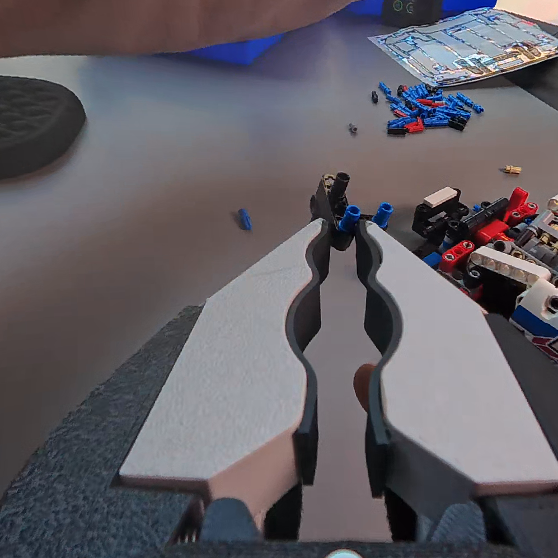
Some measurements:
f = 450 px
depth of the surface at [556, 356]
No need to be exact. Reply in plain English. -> The camera depth at the surface at [556, 356] is 18 cm.
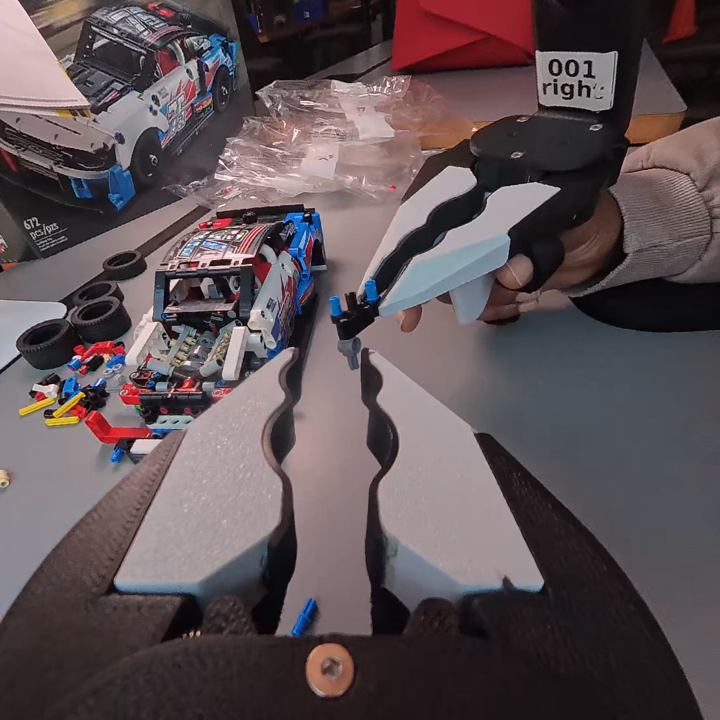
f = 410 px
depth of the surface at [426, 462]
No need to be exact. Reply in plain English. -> The camera depth at the surface at [426, 462] is 9 cm.
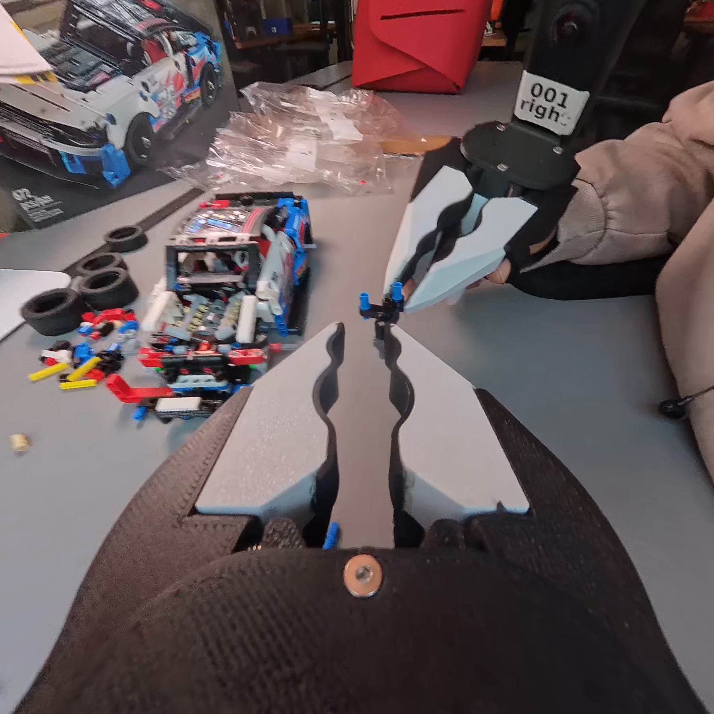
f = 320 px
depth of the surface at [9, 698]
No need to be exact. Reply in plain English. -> The camera depth at the surface at [9, 698] is 14 cm.
